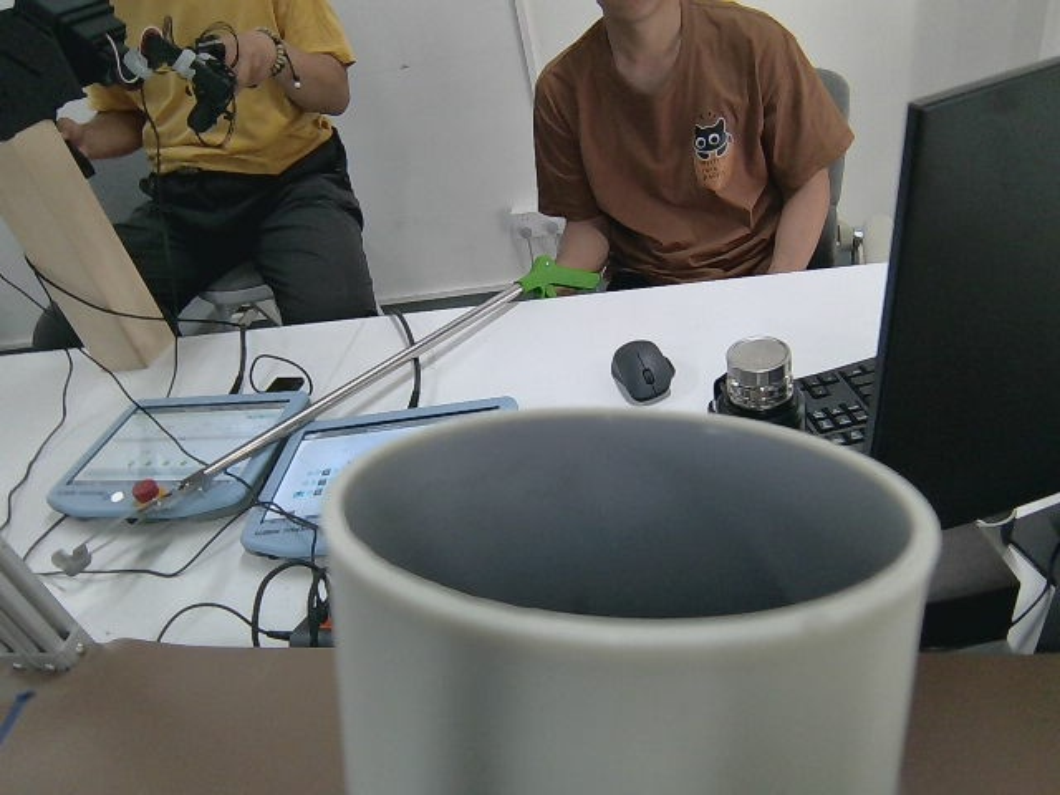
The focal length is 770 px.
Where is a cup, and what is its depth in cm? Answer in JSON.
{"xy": [590, 603], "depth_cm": 14.3}
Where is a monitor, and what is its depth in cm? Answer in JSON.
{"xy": [966, 413], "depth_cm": 47.0}
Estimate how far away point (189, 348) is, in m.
1.31
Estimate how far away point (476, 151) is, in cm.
235.7
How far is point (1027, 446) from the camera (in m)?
0.50
